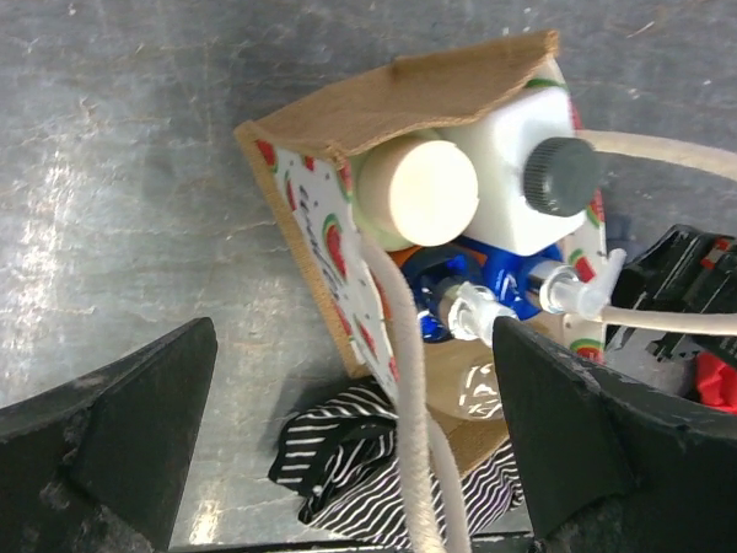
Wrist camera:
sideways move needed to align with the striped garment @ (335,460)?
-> left 0.015 m
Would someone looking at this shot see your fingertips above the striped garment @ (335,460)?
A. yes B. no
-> A.
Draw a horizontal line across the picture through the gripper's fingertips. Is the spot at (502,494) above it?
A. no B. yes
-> A.
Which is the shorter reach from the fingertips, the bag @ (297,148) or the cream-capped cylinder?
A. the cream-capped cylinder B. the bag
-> A.
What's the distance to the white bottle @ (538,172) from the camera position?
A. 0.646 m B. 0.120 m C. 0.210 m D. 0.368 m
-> C.
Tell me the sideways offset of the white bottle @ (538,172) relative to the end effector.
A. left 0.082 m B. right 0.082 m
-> B.
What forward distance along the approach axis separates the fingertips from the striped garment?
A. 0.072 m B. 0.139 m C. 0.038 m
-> C.
